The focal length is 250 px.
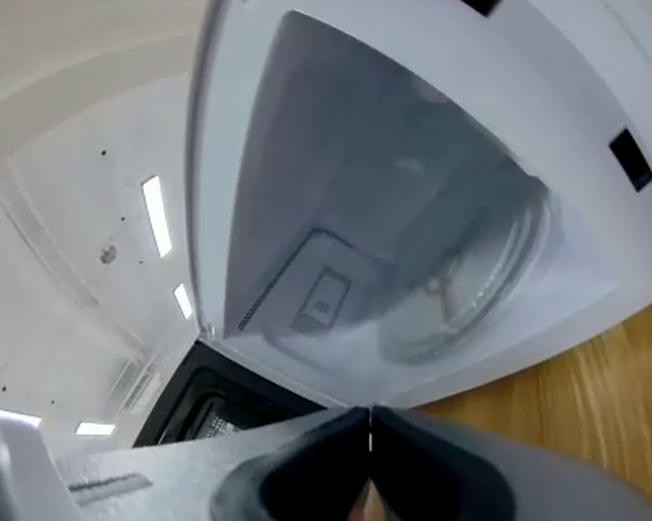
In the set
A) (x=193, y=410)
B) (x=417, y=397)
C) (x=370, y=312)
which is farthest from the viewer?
(x=370, y=312)

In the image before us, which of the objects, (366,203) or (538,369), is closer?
(538,369)

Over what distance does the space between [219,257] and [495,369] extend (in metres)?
0.22

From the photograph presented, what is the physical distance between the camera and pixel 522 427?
118 millimetres

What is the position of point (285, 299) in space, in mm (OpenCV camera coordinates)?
(-62, 58, 372)

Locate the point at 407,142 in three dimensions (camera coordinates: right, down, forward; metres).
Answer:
(0.111, -0.171, 0.326)

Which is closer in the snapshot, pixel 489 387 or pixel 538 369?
pixel 538 369

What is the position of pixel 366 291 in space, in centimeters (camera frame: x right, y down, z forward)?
(7.4, 5.7, 44.4)

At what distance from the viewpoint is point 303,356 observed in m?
0.32

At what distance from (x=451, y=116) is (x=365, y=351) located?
345 mm

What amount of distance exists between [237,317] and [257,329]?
32 mm

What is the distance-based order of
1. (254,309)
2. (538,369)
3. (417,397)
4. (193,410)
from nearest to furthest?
(538,369) < (417,397) < (193,410) < (254,309)

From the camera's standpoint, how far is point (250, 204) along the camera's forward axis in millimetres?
157

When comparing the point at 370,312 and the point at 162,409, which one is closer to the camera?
the point at 162,409

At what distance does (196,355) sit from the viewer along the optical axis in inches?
10.79

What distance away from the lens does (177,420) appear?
9.06 inches

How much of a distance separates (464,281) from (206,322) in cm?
28.6

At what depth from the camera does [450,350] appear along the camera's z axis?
0.18m

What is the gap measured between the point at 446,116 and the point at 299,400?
413 mm

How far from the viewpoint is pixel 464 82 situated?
0.07m

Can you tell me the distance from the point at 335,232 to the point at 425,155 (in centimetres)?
21.9

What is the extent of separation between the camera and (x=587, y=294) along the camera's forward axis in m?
0.09

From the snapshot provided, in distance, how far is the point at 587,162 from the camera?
58mm
